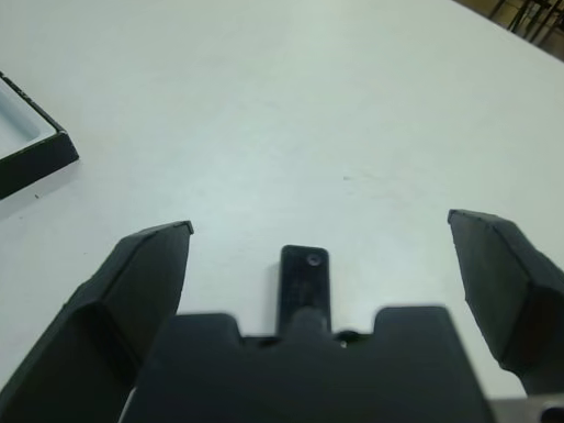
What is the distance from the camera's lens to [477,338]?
0.175 metres

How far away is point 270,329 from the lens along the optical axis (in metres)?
0.167

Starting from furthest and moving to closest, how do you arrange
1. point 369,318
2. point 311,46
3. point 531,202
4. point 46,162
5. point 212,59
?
point 311,46 → point 212,59 → point 531,202 → point 46,162 → point 369,318

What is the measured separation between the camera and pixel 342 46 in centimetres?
36.6

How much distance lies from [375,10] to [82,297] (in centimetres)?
49.4

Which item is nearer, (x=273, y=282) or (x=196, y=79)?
(x=273, y=282)

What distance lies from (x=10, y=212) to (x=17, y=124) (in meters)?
0.061

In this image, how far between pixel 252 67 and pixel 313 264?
8.47 inches

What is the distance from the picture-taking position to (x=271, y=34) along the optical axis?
0.355 metres

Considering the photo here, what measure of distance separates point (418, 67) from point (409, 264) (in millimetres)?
266

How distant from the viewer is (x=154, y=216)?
7.87 inches

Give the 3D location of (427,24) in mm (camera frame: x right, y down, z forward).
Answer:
(197, -253, 441)

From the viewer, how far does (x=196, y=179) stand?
0.221m

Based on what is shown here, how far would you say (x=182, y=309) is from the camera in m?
0.170

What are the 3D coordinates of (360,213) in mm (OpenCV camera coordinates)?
(54, 1, 222)

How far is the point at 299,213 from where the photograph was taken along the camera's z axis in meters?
0.215

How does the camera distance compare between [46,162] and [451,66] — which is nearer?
[46,162]

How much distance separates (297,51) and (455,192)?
0.213 meters

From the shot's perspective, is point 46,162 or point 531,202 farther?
point 531,202

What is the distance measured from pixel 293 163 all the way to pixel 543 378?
0.654 ft

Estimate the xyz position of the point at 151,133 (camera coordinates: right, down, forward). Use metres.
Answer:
(-0.089, -0.053, 0.241)

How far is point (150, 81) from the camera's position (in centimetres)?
27.6

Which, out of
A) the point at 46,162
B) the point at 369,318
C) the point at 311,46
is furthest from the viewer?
the point at 311,46
